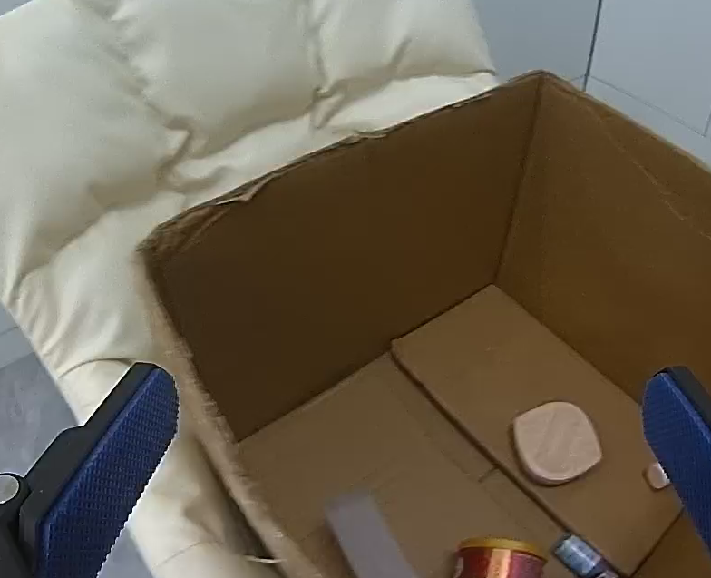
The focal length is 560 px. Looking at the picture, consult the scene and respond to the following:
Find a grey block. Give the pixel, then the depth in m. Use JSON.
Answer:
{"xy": [374, 558], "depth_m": 0.274}

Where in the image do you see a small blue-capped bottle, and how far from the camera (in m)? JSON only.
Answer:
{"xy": [571, 551], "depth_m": 0.326}

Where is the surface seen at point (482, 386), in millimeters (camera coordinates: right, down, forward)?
(98, 78, 425)

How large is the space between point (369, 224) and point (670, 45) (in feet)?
4.375

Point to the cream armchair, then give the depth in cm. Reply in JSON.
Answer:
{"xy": [195, 88], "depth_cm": 40.5}

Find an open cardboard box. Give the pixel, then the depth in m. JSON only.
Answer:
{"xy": [340, 215], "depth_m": 0.313}

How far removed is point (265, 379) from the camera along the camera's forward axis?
0.369 metres

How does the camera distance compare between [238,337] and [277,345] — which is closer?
[238,337]

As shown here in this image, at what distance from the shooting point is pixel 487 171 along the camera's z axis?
376mm

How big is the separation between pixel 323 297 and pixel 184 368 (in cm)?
16.1

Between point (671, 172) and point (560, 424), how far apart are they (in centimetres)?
19.5

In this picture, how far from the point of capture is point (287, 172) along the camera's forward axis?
0.884 ft

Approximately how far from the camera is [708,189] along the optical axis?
0.918ft

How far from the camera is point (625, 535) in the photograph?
0.332m

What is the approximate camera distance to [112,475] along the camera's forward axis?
0.086 meters

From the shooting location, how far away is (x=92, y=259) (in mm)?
355

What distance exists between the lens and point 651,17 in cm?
120.3

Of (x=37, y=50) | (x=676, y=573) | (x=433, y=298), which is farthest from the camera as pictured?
(x=433, y=298)

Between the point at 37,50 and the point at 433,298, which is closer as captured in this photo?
the point at 37,50

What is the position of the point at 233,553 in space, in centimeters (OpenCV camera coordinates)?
(-6.5, 14.0, 26.4)

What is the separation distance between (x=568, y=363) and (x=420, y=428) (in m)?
0.140

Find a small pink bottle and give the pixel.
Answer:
[657, 476]
